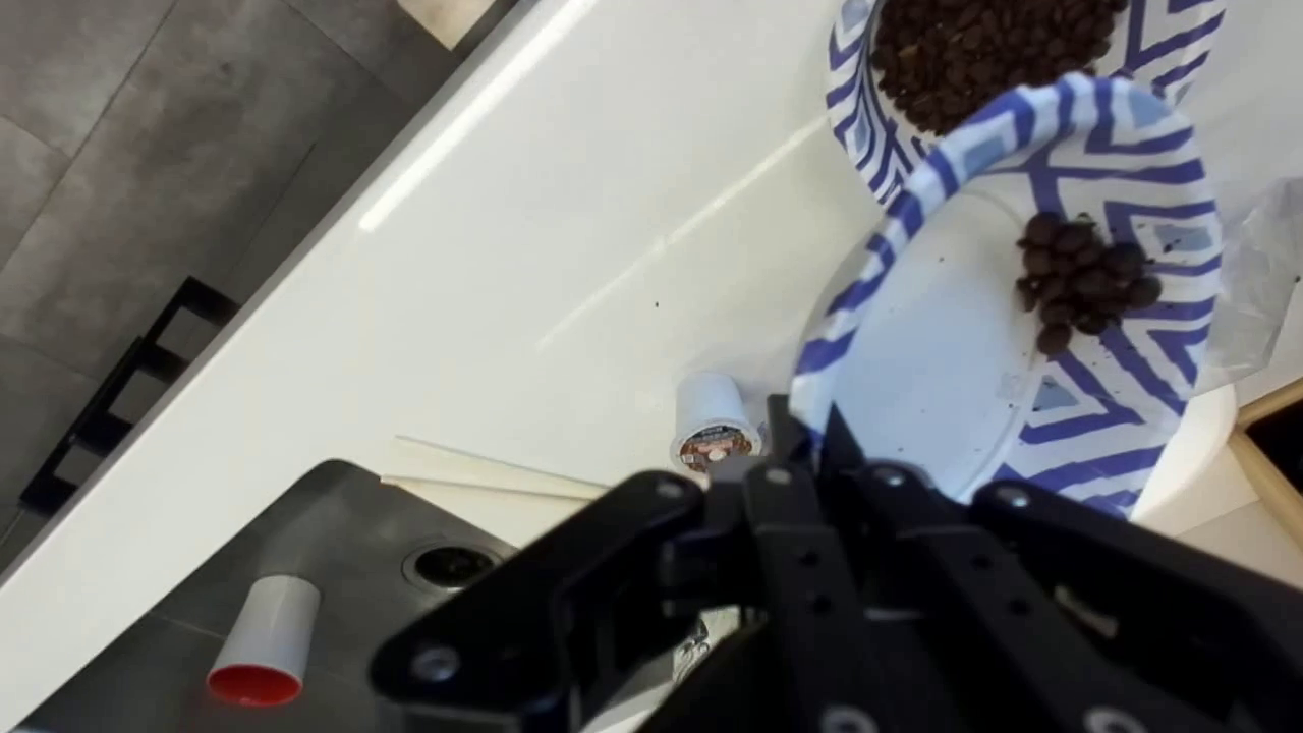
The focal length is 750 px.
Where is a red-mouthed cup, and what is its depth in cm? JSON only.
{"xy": [273, 621], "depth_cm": 78.8}
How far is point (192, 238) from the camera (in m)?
1.279
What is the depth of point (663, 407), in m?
0.447
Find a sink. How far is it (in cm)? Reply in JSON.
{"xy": [340, 528], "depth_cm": 78.5}
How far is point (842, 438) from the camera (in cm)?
14.4
